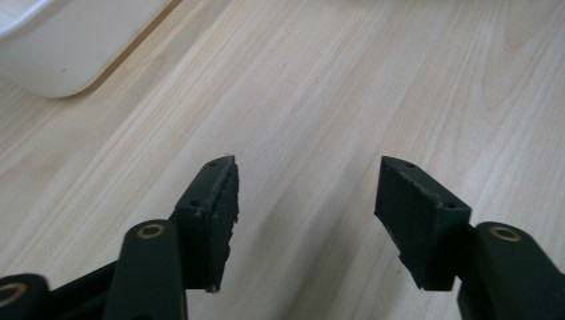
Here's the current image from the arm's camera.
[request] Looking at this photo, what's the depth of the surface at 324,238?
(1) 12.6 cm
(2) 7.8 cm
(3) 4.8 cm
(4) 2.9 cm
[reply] (1) 12.6 cm
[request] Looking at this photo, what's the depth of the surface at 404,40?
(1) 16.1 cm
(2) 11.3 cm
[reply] (1) 16.1 cm
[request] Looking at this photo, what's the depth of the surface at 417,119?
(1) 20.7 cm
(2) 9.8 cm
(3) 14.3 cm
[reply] (3) 14.3 cm
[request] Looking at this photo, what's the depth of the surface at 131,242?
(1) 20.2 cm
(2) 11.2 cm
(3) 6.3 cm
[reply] (3) 6.3 cm
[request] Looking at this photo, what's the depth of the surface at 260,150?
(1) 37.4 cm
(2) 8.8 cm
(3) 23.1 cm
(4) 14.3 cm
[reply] (4) 14.3 cm
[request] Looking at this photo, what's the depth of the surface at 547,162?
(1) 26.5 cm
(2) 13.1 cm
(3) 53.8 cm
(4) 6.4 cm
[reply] (2) 13.1 cm
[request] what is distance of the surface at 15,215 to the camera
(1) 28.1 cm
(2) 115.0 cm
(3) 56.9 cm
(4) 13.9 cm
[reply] (4) 13.9 cm
